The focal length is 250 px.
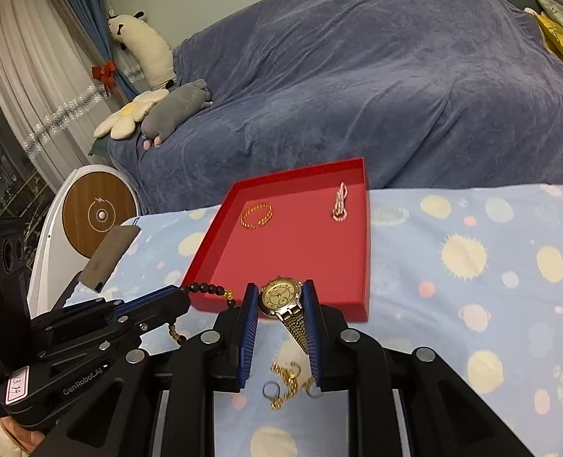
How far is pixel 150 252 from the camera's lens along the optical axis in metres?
0.496

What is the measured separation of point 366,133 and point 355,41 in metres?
0.522

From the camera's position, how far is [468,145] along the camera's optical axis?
1.876 ft

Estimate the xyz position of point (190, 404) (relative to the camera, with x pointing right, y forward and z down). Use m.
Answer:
(-0.023, 0.050, 0.046)

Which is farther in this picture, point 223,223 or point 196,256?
point 223,223

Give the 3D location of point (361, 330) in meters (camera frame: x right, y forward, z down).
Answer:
(0.085, 0.244, 0.109)

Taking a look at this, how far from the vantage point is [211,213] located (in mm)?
506

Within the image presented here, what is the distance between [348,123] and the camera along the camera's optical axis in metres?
0.704

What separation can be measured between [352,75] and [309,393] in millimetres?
966

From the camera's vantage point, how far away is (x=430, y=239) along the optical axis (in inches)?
11.16

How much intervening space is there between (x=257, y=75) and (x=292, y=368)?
48.92 inches

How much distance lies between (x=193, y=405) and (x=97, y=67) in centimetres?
202.5

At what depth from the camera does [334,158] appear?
777mm

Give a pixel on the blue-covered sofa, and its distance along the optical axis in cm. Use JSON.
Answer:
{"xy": [381, 81], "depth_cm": 68.0}

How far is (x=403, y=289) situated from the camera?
25.5 cm

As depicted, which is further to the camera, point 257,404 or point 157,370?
point 257,404

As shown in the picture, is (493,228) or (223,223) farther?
(223,223)

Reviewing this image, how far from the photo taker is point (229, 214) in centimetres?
43.8
